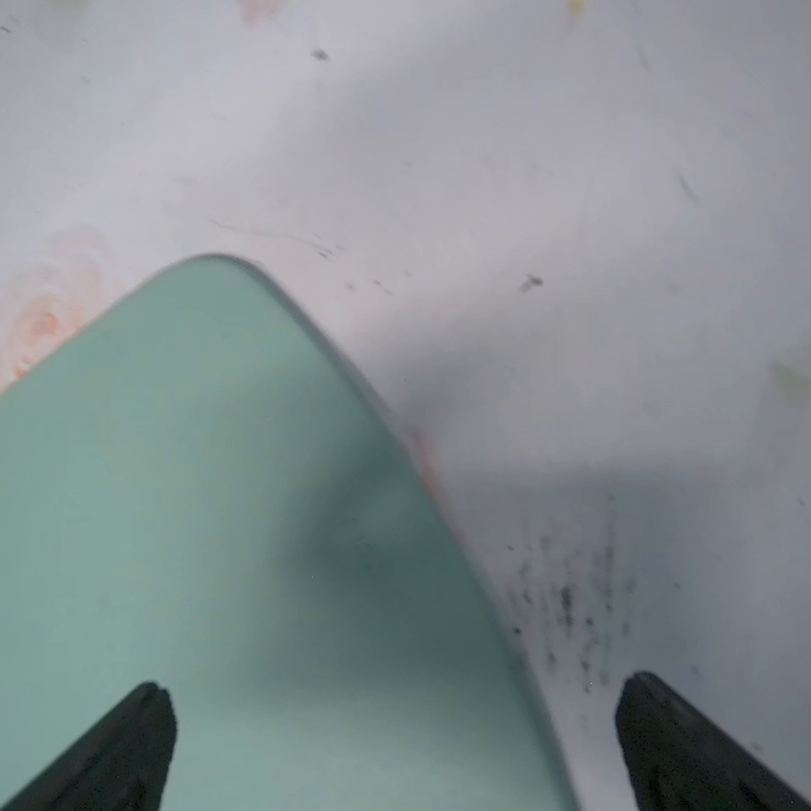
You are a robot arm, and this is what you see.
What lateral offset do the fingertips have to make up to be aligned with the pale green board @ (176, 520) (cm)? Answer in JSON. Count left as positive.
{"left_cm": 6.8}
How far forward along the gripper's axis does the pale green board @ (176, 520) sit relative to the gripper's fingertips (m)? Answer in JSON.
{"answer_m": 0.061}
